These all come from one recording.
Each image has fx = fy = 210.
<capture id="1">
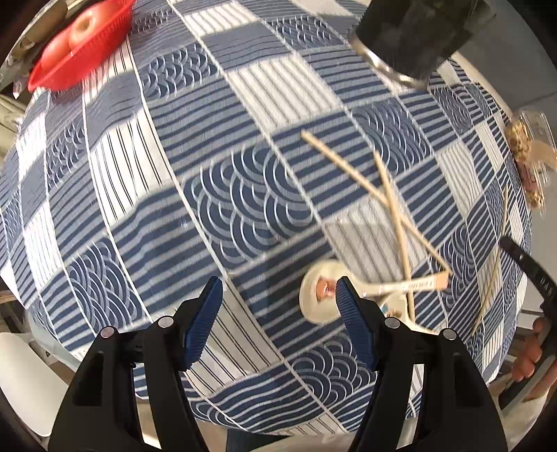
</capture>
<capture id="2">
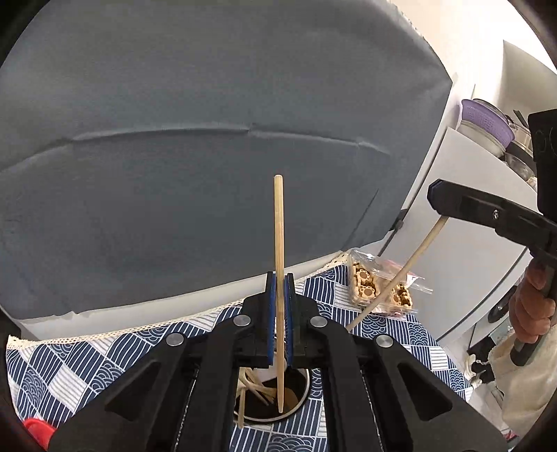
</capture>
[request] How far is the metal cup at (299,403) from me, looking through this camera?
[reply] 15.1cm.
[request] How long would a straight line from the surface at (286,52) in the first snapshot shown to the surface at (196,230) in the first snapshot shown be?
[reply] 17.2cm.
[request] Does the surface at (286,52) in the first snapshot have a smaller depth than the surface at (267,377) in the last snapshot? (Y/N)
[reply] Y.
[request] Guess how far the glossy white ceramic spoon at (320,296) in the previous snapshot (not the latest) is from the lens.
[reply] 13.4cm.
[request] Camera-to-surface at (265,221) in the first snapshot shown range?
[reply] 13.6cm.
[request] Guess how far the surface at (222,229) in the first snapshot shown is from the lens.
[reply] 13.2cm.
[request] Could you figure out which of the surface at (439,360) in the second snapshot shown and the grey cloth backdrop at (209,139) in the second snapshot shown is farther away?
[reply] The surface at (439,360) in the second snapshot shown.
